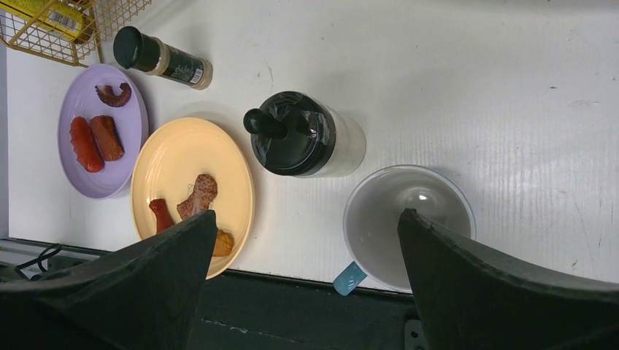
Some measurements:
To group a napkin with the dark spice jar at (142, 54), which side of the photo, right or left, should it be placed on?
Options: left | right
=> left
Pulling a blind down over this picture from the top, which disappears first: the dark spice jar or the mug?
Options: the dark spice jar | the mug
=> the dark spice jar
A stop to keep the dark spice jar from being dragged toward the gripper should go on which side of the dark spice jar, left or right, in the camera's view?
Options: left | right
=> right
